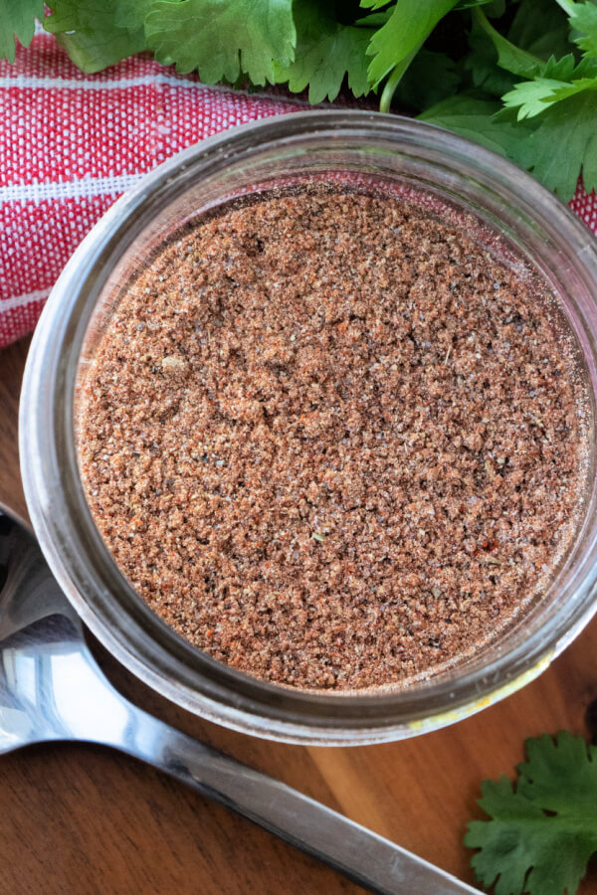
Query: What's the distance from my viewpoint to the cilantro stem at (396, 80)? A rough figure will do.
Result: About 17 centimetres.
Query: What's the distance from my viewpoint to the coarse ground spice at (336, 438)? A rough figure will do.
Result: About 17 centimetres.
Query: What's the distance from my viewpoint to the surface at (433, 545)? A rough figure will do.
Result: About 17 centimetres.
